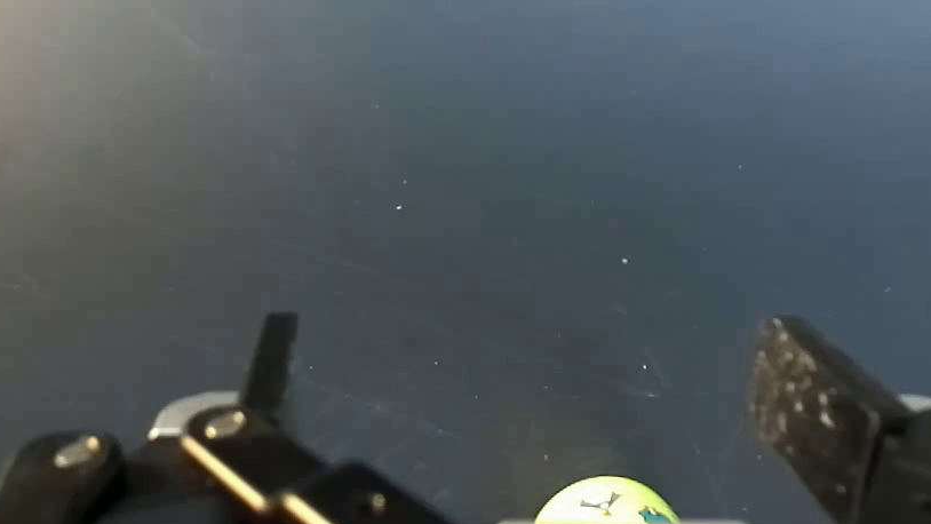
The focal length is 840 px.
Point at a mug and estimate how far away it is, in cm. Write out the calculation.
Position in the image: (605, 500)
Endpoints: (549, 499), (669, 505)
Apparent size = sqrt((669 - 549)^2 + (505 - 499)^2) = 120 px
Physical size: about 6.4 cm
Depth = focal length * physical size / apparent size = 840 * 6.4 / 120 = 44.8 cm
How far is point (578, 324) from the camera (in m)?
0.442
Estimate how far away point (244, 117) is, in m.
0.408
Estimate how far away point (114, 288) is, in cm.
42.3
